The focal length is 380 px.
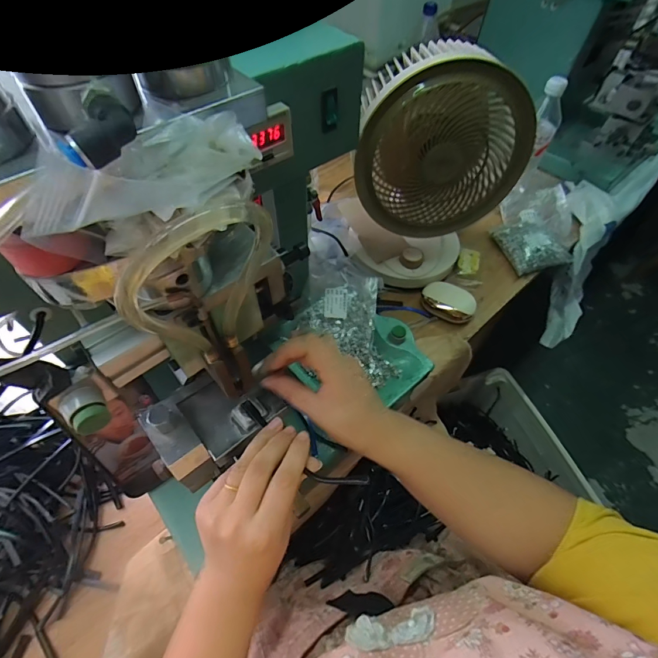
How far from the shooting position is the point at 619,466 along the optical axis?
1279 millimetres

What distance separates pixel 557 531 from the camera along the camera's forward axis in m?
0.309

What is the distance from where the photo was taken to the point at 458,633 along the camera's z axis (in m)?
0.250

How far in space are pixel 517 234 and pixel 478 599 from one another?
60.9 cm

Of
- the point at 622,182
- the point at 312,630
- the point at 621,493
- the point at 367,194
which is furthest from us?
the point at 621,493

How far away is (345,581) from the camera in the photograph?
0.497m

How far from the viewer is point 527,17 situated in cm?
76.6

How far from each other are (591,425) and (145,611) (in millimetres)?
1471

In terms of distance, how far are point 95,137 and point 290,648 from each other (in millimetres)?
457

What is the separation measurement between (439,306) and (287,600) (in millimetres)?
462

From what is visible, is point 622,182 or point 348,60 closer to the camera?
point 348,60

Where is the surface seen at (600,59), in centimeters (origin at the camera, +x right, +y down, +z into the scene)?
(57.4, -56.9, 80.1)

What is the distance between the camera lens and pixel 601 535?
293mm

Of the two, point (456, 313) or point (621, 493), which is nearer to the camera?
point (456, 313)

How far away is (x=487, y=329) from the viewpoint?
4.772ft

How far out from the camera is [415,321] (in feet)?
2.077

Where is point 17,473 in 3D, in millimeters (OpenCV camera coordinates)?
(-364, 169, 444)

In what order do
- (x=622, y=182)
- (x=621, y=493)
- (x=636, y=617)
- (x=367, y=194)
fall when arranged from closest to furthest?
(x=636, y=617)
(x=367, y=194)
(x=622, y=182)
(x=621, y=493)

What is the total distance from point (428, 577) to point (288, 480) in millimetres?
293

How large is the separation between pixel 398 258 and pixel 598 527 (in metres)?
0.443

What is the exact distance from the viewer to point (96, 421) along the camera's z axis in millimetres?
219

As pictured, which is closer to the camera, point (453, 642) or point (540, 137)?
point (453, 642)

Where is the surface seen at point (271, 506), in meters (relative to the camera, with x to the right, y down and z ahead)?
(-0.039, 0.121, 0.260)
